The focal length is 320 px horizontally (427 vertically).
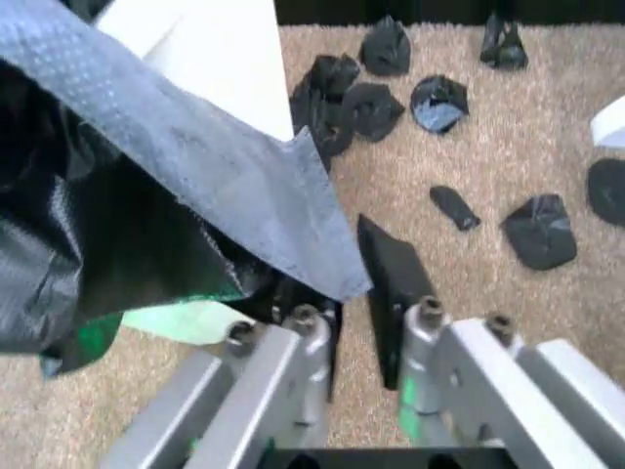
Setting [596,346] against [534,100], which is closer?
[596,346]

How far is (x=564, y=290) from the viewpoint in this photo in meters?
0.295

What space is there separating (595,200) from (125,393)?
0.502 m

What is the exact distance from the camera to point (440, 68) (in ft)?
1.308

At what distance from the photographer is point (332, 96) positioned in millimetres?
407

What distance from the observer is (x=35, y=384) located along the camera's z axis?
1.141 ft

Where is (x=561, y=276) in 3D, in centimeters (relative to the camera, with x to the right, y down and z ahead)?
(24.4, 3.1, 30.0)

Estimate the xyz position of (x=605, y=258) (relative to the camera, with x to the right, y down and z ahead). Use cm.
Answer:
(28.5, 1.8, 29.9)

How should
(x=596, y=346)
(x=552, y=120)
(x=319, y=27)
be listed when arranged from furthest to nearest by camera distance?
1. (x=319, y=27)
2. (x=552, y=120)
3. (x=596, y=346)

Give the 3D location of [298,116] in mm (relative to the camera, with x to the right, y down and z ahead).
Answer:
(-11, -111, 402)

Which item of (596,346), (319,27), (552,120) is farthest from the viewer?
(319,27)

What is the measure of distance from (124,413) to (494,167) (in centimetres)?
43.7

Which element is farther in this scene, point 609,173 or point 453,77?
point 453,77

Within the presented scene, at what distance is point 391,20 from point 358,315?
0.298m

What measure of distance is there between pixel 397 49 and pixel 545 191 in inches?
8.41

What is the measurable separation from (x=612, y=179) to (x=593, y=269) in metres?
0.079

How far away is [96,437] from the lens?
319 millimetres

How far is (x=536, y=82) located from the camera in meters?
0.371

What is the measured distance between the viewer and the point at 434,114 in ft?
1.215

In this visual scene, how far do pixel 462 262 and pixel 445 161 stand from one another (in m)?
0.091

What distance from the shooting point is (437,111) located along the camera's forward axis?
1.207ft

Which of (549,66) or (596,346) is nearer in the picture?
(596,346)

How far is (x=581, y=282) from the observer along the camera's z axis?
0.295 meters
